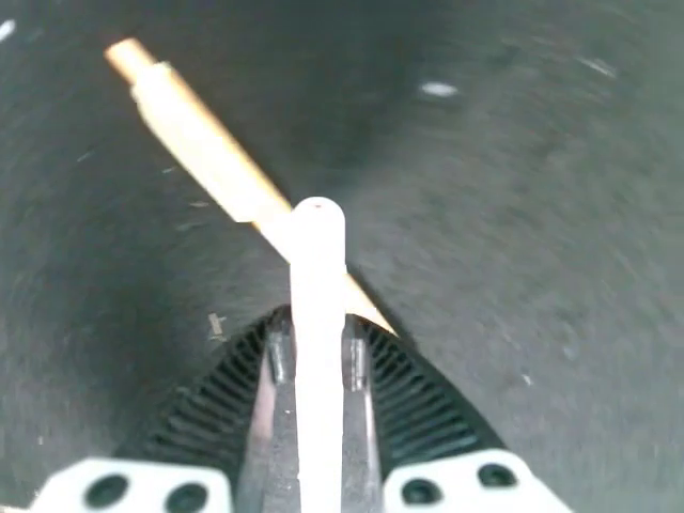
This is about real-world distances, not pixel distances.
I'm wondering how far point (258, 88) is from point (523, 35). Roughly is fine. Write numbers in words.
nine centimetres
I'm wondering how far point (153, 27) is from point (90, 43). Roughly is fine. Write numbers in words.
two centimetres
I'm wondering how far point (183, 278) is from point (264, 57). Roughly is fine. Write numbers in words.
eight centimetres
